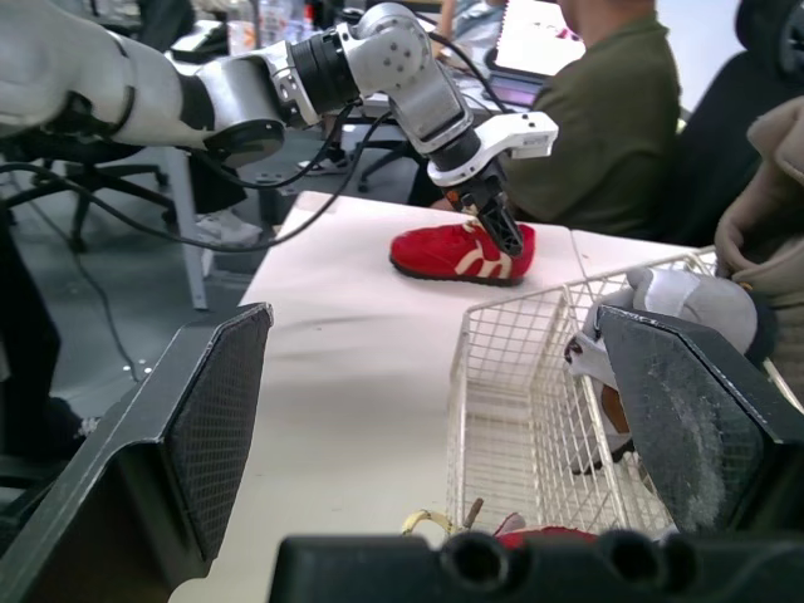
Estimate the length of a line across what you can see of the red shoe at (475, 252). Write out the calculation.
Physical span ~ 16.1 cm
Edges: (390, 246), (533, 257)
Apparent span = sqrt((533 - 390)**2 + (257 - 246)**2) = 143 px
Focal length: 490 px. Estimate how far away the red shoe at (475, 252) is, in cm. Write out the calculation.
Distance from the camera = focal length * physical span / apparent span = 490 * 16.1 / 143 = 55.2 cm
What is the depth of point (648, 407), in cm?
8.3
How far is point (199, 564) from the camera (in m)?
0.07
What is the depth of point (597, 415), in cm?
24.6
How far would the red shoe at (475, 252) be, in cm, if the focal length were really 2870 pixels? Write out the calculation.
Distance from the camera = focal length * physical span / apparent span = 2870 * 16.1 / 143 = 323.1 cm
